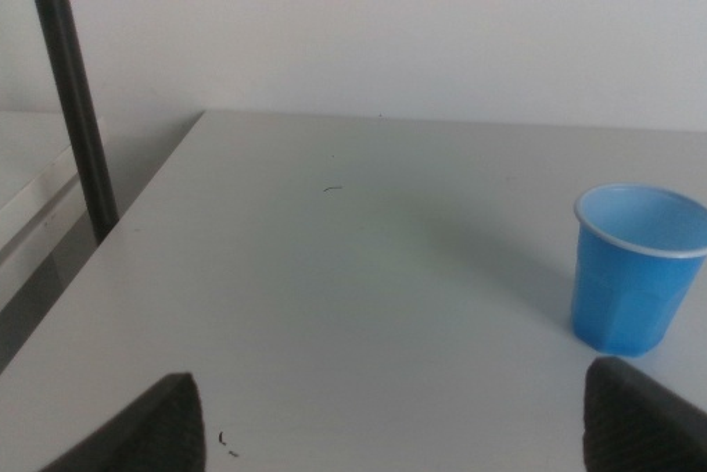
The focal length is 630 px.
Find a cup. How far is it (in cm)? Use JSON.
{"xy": [642, 271], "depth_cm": 31.4}
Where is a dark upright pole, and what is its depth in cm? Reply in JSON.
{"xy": [81, 118], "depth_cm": 42.0}
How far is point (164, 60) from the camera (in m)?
0.62
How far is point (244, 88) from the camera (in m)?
0.64
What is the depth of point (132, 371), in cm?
33.5
